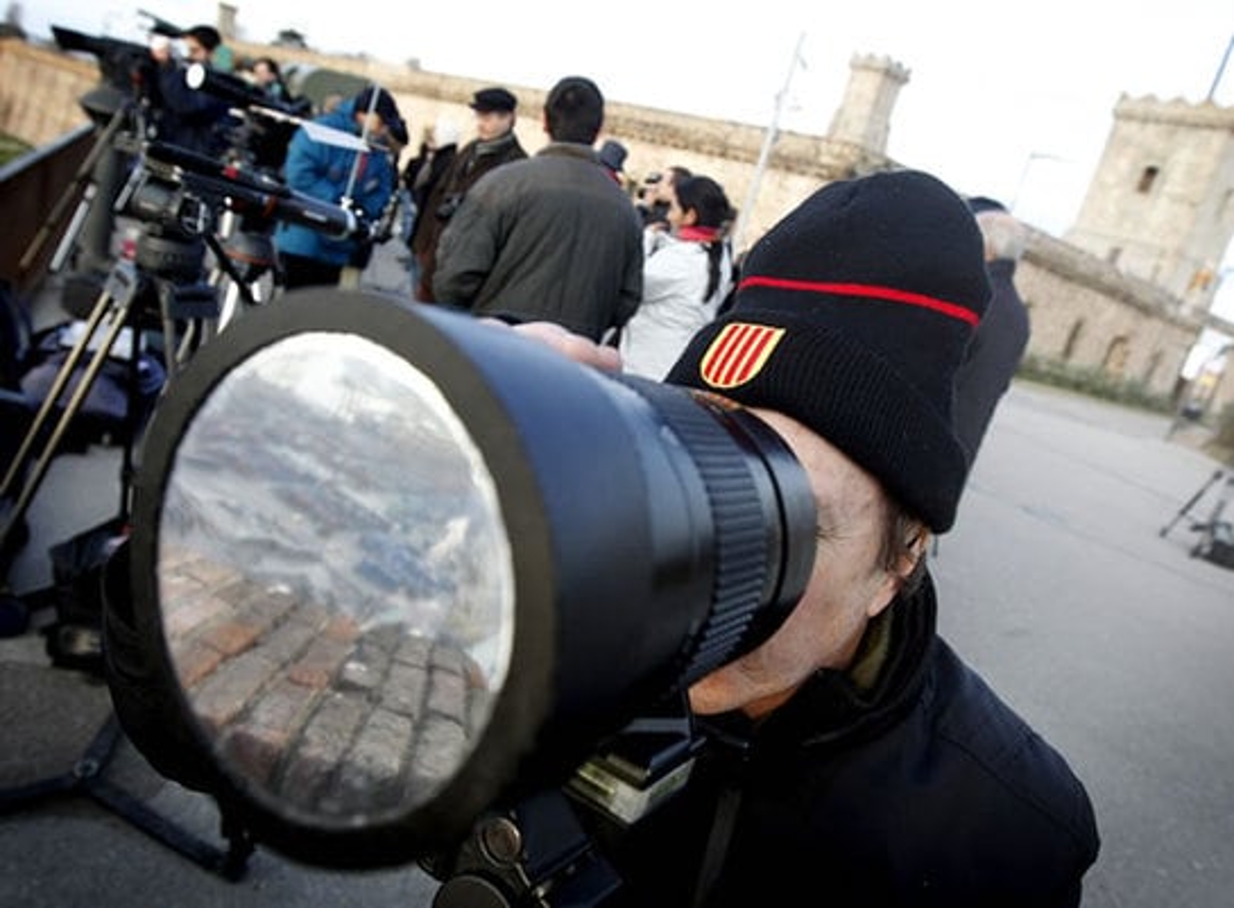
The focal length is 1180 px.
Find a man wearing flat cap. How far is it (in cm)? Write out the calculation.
Position in the image: (465, 175)
Endpoints: (413, 290), (508, 91)
Apparent size = √((508 - 413)² + (290 - 91)²) = 221 px
Physical size ≈ 82.1 cm
Distance = focal length × physical size / apparent size = 1180 × 82.1 / 221 = 438.4 cm
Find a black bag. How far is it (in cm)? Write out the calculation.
Position in the image: (80, 596)
Endpoints: (69, 666), (91, 528)
Apparent size = √((91 - 69)² + (666 - 528)²) = 140 px
Physical size ≈ 30.0 cm
Distance = focal length × physical size / apparent size = 1180 × 30.0 / 140 = 252.9 cm
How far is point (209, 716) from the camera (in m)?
0.94
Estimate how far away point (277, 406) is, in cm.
92.2
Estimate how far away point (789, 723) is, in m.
1.44
